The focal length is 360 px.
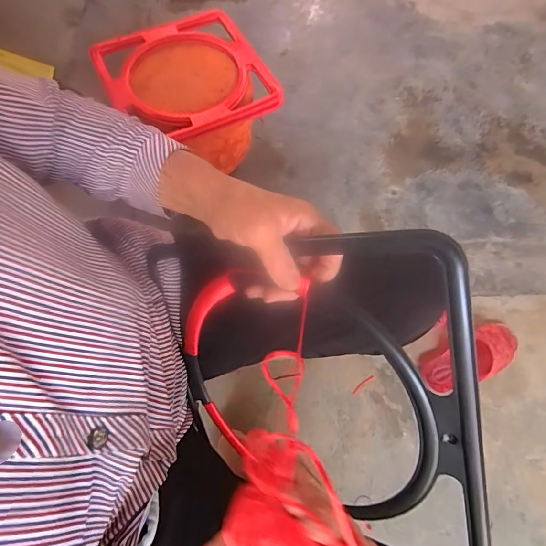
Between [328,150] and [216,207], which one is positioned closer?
[216,207]

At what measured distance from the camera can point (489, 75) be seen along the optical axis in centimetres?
114.4

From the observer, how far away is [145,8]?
1.180 m

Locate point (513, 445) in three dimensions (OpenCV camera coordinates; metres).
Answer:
(0.479, 0.337, 0.756)

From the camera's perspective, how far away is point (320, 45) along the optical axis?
1182mm

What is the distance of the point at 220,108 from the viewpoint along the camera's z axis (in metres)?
0.706

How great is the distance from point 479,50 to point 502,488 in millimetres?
1265

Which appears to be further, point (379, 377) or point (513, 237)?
point (513, 237)

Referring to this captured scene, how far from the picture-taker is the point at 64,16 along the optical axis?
44.81 inches

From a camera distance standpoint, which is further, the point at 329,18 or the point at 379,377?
the point at 329,18

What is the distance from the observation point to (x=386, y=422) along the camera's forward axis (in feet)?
2.489

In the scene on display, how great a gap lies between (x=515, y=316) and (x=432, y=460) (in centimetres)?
68.9

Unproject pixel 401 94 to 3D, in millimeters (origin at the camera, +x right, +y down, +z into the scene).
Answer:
(406, -571, 1091)

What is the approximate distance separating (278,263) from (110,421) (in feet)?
0.602

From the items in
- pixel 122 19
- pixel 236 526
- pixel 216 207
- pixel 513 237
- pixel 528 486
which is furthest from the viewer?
pixel 122 19

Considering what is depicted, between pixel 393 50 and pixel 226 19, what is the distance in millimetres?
620

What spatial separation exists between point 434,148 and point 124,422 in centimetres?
107.1

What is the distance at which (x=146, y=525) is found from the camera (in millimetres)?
354

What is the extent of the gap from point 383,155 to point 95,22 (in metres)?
1.042

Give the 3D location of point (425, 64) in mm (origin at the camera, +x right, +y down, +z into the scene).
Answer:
(510, -704, 1143)

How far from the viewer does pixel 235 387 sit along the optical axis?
76.4 centimetres

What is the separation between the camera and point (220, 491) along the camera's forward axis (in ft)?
1.464

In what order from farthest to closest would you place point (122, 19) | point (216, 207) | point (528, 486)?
point (122, 19) → point (528, 486) → point (216, 207)
